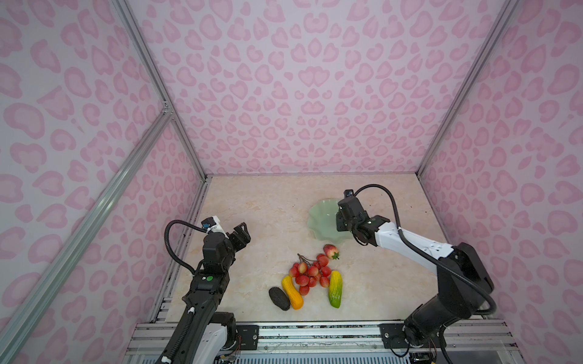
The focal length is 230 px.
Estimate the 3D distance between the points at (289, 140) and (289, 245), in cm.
50.0
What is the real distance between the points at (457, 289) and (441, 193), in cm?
79.4
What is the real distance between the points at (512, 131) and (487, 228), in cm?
35.0
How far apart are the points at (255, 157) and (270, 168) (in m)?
0.106
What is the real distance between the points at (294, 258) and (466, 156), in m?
0.836
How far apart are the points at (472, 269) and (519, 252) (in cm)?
44.5
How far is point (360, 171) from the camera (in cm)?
126.6
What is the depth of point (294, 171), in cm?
125.8
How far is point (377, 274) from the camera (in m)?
0.901
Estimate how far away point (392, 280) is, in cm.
87.9
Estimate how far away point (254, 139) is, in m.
1.106
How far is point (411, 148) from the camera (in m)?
1.159
